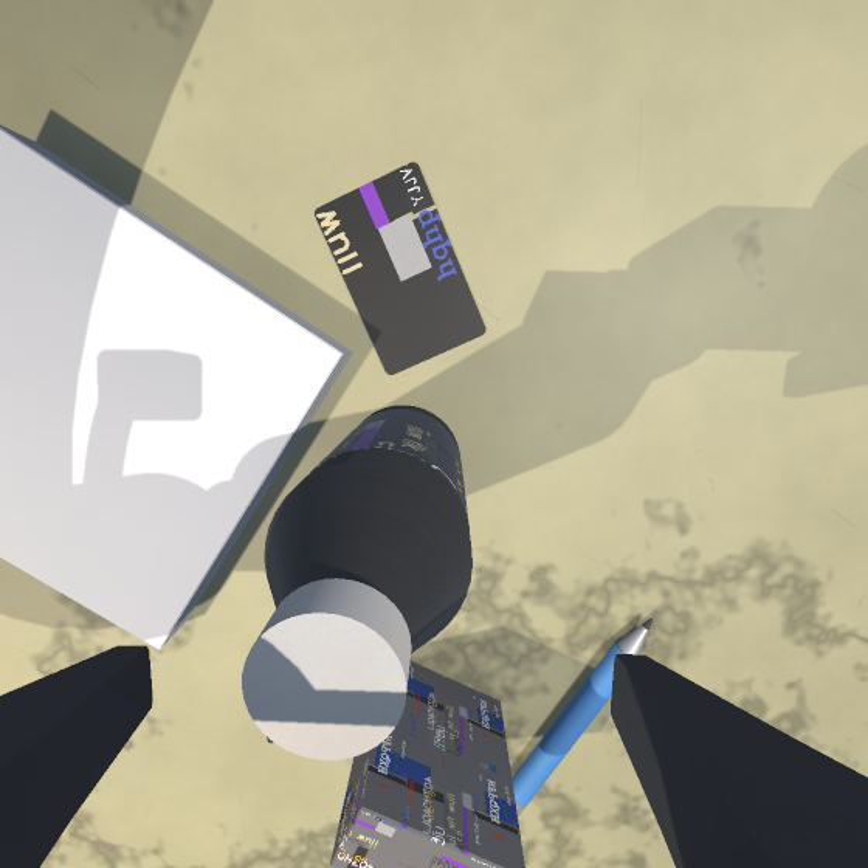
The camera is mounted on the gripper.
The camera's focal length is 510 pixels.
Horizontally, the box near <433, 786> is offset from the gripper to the right.
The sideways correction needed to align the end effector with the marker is 8.6 centimeters right.
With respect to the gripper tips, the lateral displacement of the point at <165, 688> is 14.3 centimeters left.
